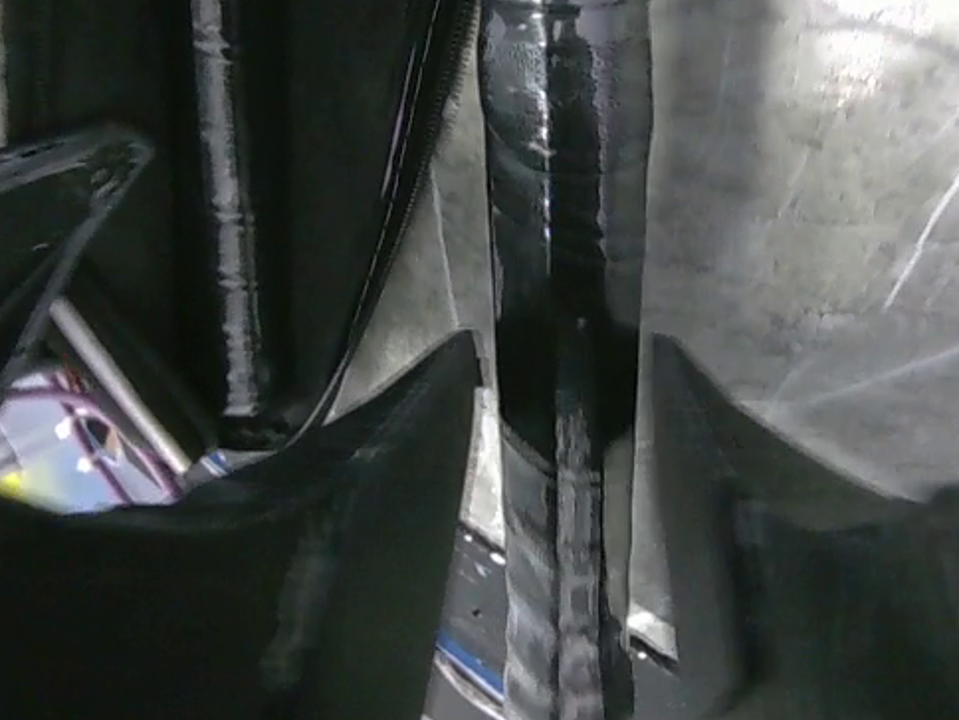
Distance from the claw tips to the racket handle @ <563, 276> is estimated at 3.3 centimetres.
